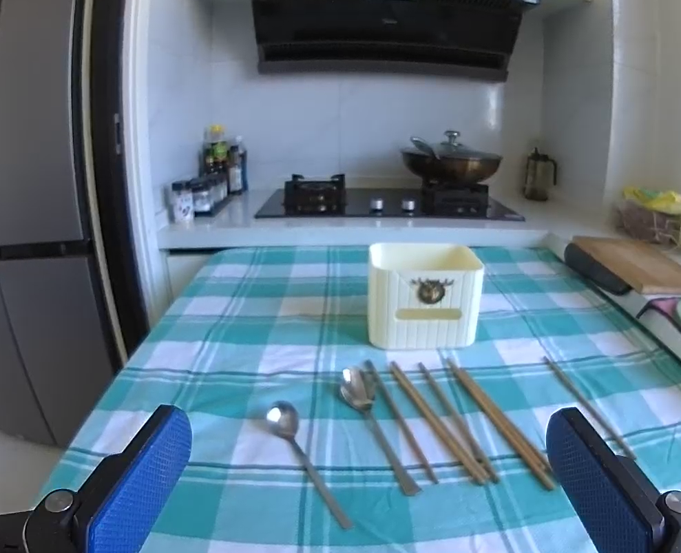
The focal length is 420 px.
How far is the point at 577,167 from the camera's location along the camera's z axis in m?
1.23

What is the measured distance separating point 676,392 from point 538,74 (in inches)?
54.27

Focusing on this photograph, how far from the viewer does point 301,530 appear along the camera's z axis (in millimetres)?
324

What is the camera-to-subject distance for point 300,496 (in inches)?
14.31

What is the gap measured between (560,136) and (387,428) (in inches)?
52.02

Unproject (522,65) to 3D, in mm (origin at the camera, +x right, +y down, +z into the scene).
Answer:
(692, -824, 1393)

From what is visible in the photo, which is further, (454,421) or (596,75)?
(596,75)

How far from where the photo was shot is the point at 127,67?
0.82 m

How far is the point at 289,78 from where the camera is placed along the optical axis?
143.2 cm

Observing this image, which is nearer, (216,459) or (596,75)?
(216,459)

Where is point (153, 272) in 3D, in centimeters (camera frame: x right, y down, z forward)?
(-48.2, -1.3, 102.5)

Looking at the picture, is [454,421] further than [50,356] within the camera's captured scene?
No

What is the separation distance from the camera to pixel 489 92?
1437 mm

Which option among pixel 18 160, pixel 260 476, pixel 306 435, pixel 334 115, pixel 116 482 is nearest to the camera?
pixel 116 482

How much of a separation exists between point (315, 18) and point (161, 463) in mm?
1407

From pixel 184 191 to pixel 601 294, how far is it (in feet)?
3.39

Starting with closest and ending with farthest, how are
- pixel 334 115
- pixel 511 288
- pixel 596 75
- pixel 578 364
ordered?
1. pixel 578 364
2. pixel 511 288
3. pixel 596 75
4. pixel 334 115

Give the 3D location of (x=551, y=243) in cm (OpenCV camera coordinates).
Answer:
(54.6, -8.9, 100.9)

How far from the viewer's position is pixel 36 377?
113.9 centimetres

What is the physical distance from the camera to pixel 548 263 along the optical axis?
0.96 metres

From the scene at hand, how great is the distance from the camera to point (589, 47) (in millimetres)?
1042

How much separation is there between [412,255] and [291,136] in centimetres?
100.0

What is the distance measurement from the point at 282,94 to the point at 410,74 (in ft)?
1.54
